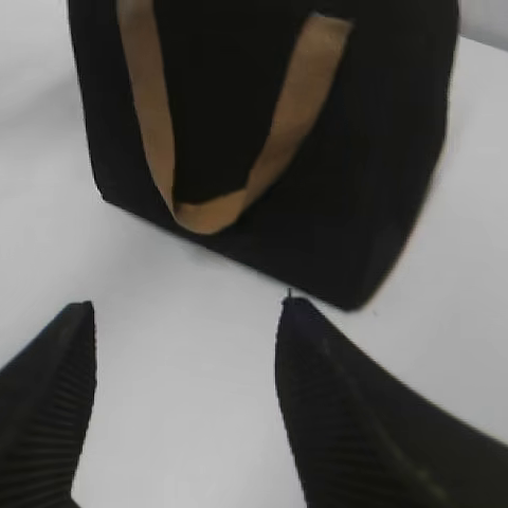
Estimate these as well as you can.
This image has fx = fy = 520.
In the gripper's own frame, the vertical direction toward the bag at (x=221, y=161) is down.
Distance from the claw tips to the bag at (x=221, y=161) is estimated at 222 mm.
